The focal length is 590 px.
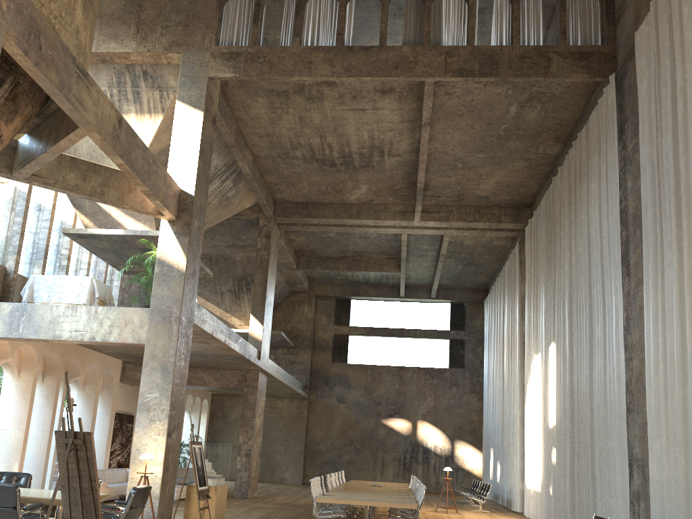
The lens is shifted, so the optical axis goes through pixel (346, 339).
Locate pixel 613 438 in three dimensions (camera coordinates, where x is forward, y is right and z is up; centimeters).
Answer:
(1022, 460, -171)

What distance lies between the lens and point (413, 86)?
42.2ft

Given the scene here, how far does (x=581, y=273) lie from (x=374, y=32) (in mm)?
9969

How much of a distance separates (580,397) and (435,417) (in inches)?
590

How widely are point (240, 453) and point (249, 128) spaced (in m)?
9.22

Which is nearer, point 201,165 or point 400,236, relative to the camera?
point 201,165

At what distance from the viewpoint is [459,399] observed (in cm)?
2693

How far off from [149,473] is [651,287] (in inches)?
335

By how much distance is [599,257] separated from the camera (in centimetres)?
1120

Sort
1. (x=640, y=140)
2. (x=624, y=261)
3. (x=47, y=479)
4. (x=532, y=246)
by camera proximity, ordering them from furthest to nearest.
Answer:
(x=532, y=246) → (x=47, y=479) → (x=624, y=261) → (x=640, y=140)

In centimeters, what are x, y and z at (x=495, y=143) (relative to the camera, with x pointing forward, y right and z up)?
(1493, 376, 493)

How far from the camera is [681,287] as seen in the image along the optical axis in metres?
7.96

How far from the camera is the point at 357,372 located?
27.5 meters

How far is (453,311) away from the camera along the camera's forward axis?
91.0 ft

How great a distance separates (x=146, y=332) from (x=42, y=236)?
5.04 meters

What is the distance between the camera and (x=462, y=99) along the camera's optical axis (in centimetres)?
1318

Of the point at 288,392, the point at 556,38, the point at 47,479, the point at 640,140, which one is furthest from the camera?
the point at 288,392

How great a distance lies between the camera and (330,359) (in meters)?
27.8

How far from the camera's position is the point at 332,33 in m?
12.3

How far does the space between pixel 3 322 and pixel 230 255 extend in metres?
12.1

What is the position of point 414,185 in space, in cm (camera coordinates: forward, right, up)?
(1751, 202, 455)

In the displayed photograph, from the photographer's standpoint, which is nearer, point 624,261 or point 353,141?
point 624,261
